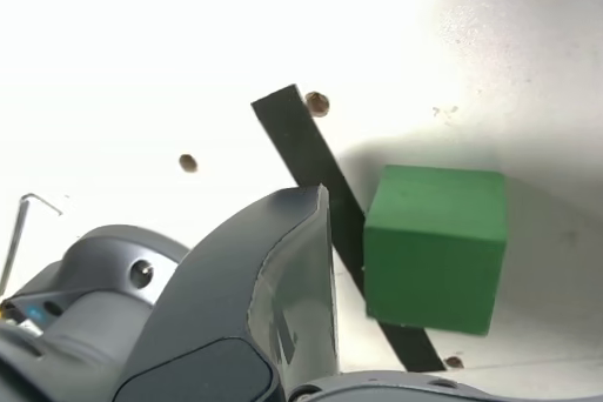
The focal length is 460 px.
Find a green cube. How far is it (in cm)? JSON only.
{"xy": [436, 220], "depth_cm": 13.4}
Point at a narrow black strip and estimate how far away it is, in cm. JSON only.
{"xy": [282, 114], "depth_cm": 16.5}
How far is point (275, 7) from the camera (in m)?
0.14
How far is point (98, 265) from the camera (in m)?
0.22
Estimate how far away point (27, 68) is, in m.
0.18
